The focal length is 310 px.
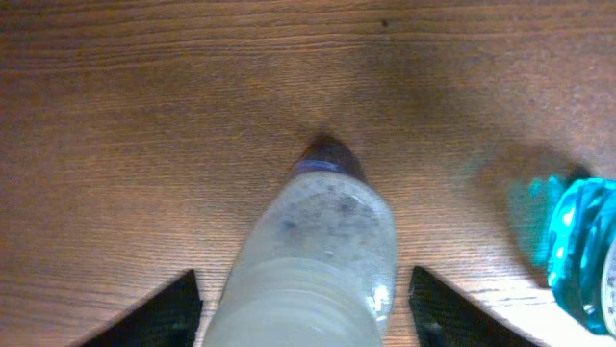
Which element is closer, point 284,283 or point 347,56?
point 284,283

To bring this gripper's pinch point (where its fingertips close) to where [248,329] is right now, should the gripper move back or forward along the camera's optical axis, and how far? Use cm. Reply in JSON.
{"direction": "back", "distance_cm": 2.5}

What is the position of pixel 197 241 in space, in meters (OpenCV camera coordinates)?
(-0.071, 0.043, 0.198)

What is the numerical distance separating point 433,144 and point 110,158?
19.5 centimetres

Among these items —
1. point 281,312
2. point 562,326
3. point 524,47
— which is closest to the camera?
point 281,312

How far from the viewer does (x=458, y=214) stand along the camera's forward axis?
0.600ft

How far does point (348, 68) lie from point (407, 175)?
0.227ft

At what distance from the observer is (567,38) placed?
16.2 centimetres

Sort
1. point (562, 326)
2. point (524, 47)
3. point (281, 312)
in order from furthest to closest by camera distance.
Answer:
point (562, 326) → point (524, 47) → point (281, 312)

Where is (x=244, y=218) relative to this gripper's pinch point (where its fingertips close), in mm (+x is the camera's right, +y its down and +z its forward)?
(-39, -7, 98)

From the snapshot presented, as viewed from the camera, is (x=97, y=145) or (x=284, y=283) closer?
(x=284, y=283)

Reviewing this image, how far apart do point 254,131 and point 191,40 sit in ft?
0.204

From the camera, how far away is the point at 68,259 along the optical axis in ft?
0.680

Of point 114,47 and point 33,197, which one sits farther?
point 33,197

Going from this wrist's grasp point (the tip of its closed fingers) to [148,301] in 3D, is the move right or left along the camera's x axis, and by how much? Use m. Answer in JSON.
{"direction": "left", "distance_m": 0.036}

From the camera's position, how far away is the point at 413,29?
6.58 inches

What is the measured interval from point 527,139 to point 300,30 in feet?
0.459

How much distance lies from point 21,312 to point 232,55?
0.760 ft

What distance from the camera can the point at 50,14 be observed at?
180 mm

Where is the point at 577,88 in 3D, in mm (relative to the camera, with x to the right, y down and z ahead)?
(144, -46, 166)

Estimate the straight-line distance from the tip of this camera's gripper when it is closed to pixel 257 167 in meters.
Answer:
0.103

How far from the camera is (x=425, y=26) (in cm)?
16.6

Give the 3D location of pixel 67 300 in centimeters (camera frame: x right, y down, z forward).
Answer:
(-16.7, 8.7, 21.3)

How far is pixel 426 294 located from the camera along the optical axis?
0.259 ft

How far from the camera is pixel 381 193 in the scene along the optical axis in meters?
0.184

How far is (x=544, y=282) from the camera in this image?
18.6 centimetres

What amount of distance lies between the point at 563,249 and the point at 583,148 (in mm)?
57
